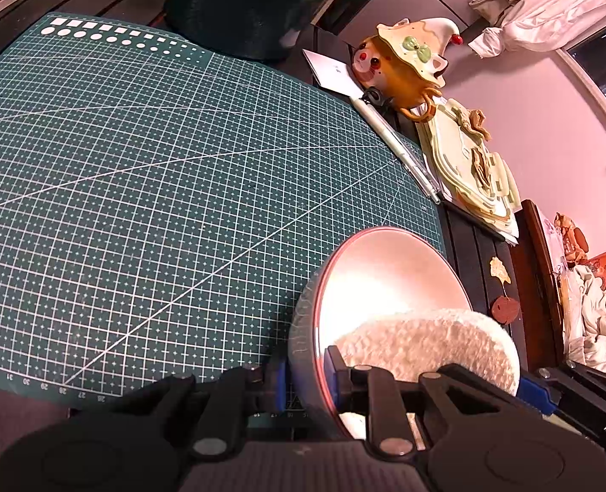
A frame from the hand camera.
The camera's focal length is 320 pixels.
How distant is the spot at pixel x=430, y=179 from the spot at pixel x=246, y=249? (Unit: centimeters) A rough figure will do.

approx. 23 cm

Looking at this photo, is the spot at pixel x=246, y=249 farther from the camera than the spot at pixel x=502, y=400? Write 1 for yes and 0 for no.

1

How far is the spot at pixel x=370, y=24 from where the picture was taken? (Unit: centimeters) A rough figure will do.

approx. 132 cm

Report the depth value at the spot at pixel x=420, y=162. (Unit: centimeters) A rough figure will do.

approx. 32 cm

Please determine how far apart the spot at pixel x=502, y=400 and the spot at pixel x=420, y=162 are. (Unit: centimeters) A rough figure will do.

approx. 30 cm

how far is the spot at pixel x=496, y=136 from the spot at pixel x=370, y=24 in real life
(Unit: centimeters) A rough figure will do.

approx. 84 cm

How far back from the lens is the spot at pixel x=496, y=136? (Unit: centimeters) A rough figure will do.

approx. 120 cm

What's the camera depth reading for the spot at pixel x=430, y=179? (Unit: centimeters) A rough figure will do.

approx. 32 cm

